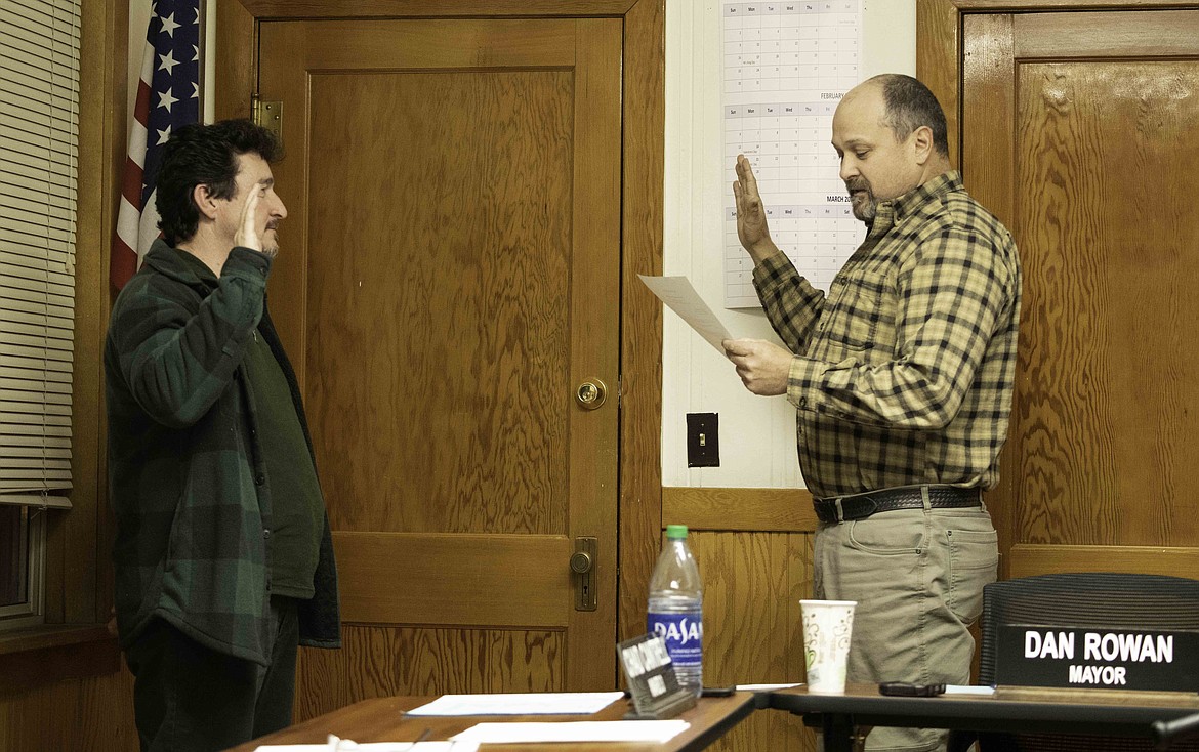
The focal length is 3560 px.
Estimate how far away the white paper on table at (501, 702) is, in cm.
560.3
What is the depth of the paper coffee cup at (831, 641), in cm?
567.7
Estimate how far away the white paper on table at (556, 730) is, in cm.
538.0
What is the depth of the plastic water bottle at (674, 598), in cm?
557.1
